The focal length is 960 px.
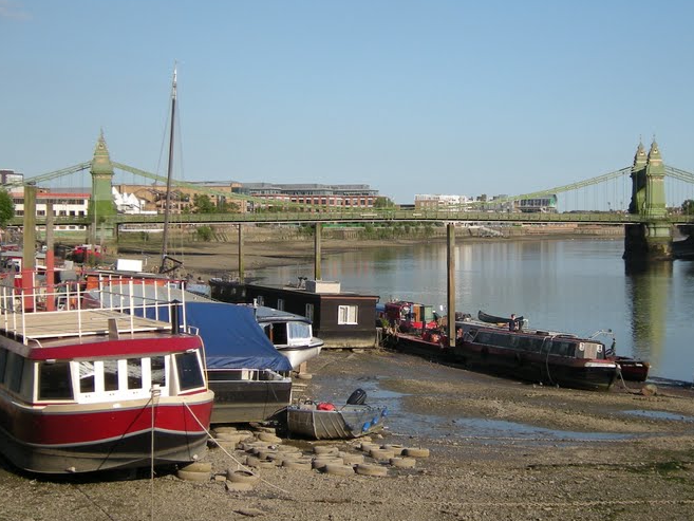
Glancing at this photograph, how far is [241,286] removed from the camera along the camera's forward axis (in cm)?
4895

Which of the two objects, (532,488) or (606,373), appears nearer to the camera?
(532,488)

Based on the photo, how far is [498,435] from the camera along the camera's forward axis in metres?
24.4

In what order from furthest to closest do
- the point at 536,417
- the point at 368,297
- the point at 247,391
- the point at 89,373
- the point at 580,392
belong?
the point at 368,297 > the point at 580,392 > the point at 536,417 > the point at 247,391 > the point at 89,373

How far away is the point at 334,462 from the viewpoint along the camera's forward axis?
18770mm

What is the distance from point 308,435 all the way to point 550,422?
8012 millimetres

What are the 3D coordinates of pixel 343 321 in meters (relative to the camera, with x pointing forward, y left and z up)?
(41.66, 0.12, -2.64)

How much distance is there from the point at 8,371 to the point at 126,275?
13953 mm

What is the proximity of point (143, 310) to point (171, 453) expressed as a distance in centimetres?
759

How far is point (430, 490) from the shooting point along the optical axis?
55.8ft

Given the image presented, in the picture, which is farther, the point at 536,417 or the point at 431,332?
the point at 431,332

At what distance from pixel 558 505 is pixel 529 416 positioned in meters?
11.2

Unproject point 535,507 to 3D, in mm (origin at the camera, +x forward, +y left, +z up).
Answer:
(16081, -3162, -4158)

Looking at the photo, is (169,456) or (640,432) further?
(640,432)

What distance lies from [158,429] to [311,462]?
12.3 feet

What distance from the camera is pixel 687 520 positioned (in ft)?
51.8

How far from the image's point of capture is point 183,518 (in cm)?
1479

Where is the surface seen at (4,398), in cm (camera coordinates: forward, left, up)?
(1715, 590, -239)

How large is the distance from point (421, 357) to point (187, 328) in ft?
77.1

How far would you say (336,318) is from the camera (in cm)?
4155

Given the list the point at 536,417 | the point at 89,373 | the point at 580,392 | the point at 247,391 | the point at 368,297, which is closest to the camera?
the point at 89,373

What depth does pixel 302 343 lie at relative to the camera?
31.5m

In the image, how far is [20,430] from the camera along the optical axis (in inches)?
649
